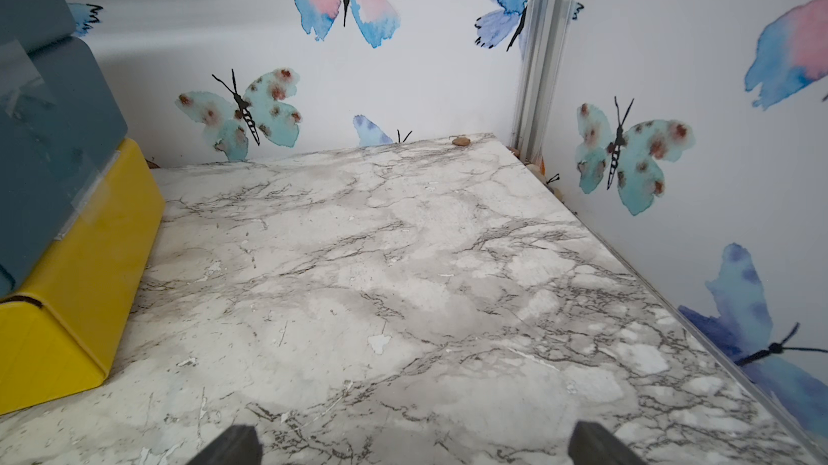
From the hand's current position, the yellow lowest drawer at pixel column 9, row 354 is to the left.
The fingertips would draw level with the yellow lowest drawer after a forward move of 70 mm.
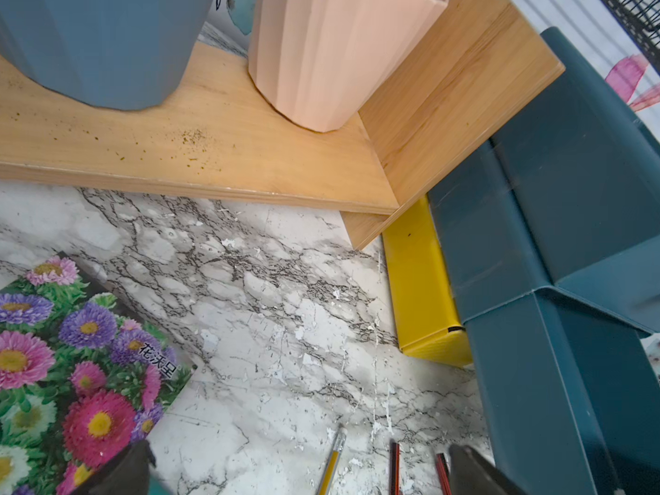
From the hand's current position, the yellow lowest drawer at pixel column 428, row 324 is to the right.
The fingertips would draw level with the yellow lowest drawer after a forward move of 185 mm.
